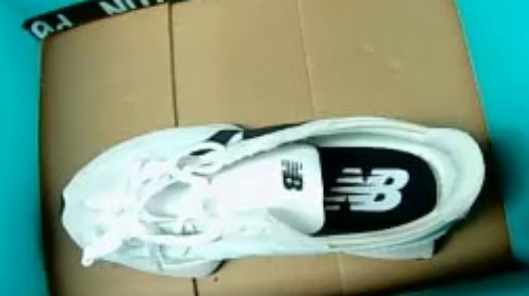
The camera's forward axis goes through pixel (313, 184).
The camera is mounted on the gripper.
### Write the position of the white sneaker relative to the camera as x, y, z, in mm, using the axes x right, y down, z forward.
(-88, 11, 257)

